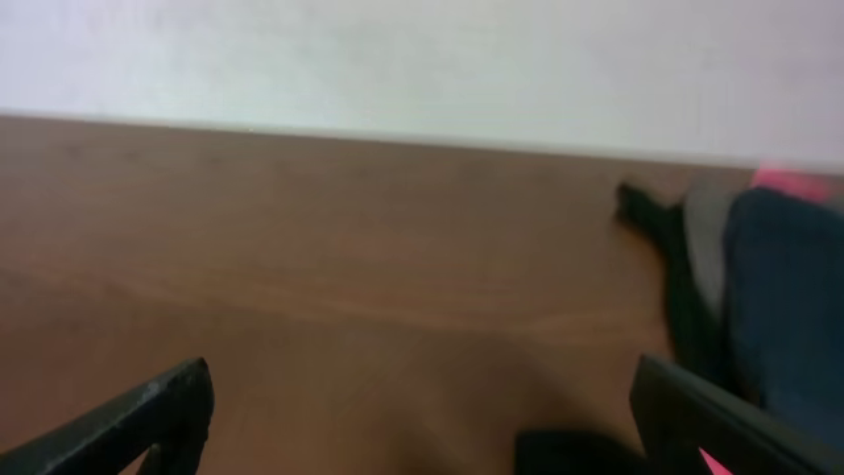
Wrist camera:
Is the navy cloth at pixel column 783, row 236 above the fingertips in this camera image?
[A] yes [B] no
A
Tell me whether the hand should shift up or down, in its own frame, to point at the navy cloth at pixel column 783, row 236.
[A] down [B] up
A
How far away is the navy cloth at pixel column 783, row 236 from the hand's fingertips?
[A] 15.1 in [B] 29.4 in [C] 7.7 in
A
